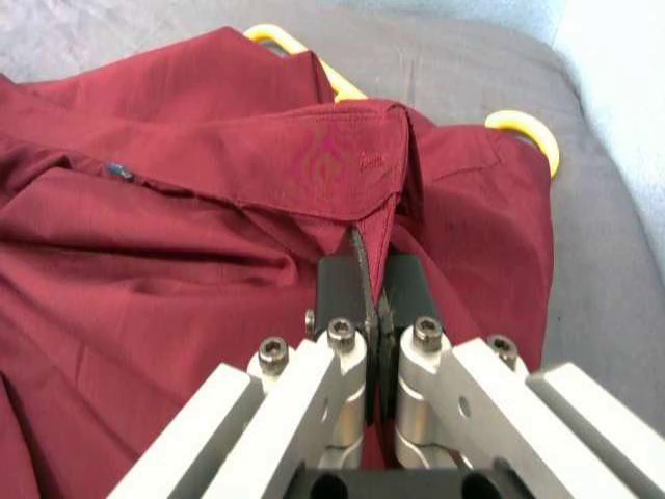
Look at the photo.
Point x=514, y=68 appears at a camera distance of 33 centimetres.
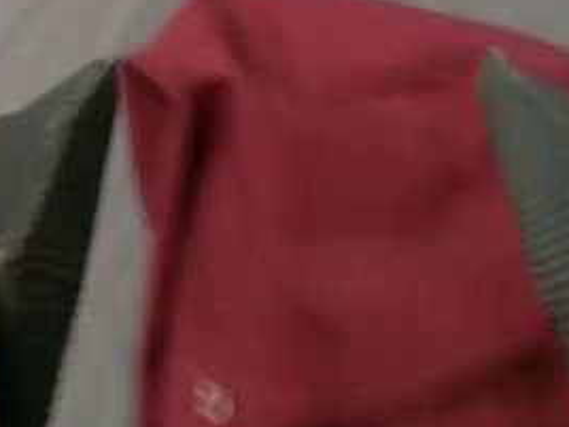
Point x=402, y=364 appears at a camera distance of 23 centimetres.
